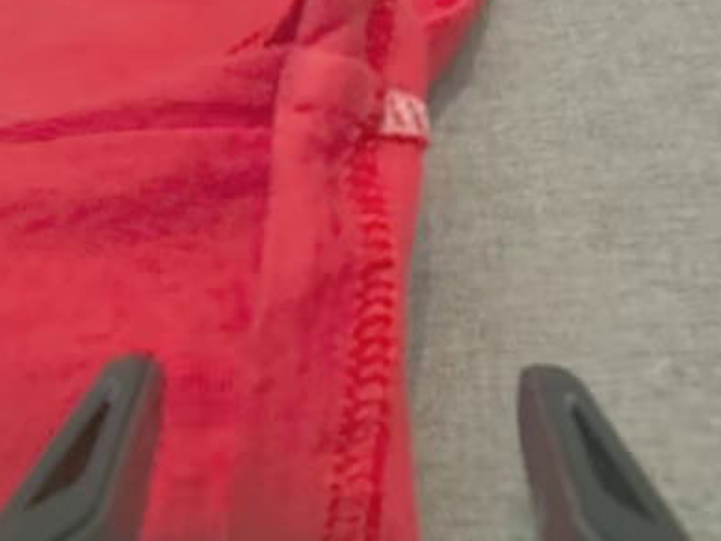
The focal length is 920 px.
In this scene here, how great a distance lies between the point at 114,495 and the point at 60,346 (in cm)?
5.1

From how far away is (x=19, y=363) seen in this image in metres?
0.13

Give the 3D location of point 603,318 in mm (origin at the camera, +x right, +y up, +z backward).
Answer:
(36, -7, -136)

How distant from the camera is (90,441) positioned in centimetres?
9.2

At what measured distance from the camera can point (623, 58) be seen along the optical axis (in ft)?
0.58

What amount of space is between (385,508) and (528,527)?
20mm

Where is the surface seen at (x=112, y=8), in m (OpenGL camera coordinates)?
(-0.057, 0.060, -0.215)

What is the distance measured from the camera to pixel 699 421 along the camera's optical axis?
122 mm

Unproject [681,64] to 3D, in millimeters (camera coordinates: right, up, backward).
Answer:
(60, 38, -174)

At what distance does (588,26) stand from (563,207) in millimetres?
53

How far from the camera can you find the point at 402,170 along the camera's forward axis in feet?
0.40

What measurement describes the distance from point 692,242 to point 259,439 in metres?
0.08

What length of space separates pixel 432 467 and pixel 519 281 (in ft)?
0.12

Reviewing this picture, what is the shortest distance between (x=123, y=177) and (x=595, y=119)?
0.08 meters

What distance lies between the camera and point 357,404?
11.0 cm

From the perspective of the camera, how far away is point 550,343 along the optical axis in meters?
0.13

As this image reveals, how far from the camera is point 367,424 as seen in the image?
0.360 ft

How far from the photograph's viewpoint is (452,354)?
0.14 metres
